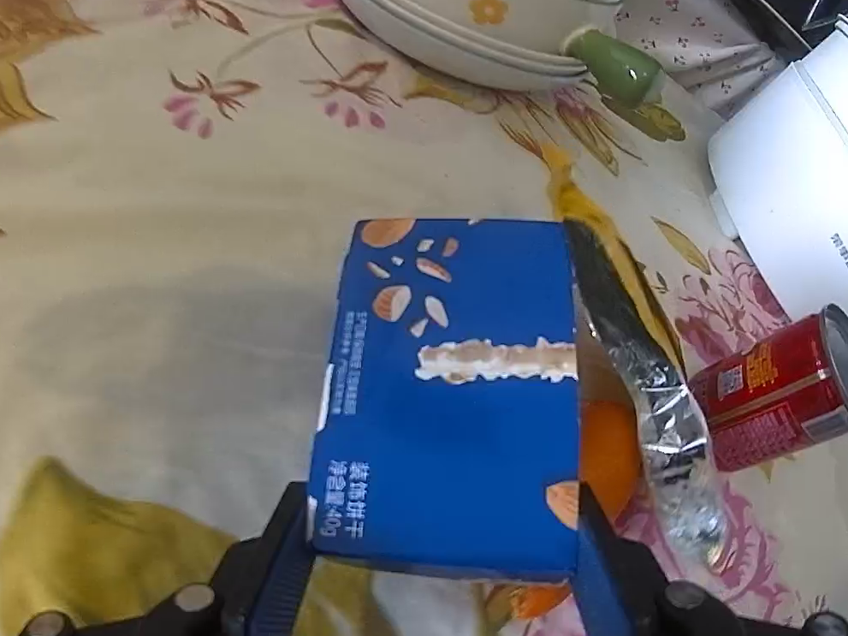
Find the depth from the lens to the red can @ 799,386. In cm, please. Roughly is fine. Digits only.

16

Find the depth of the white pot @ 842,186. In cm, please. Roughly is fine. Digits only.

23

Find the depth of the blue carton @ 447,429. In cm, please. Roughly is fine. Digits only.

11

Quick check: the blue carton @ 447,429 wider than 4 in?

No.

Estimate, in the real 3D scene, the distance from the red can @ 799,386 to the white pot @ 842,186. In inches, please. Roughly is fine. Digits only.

7

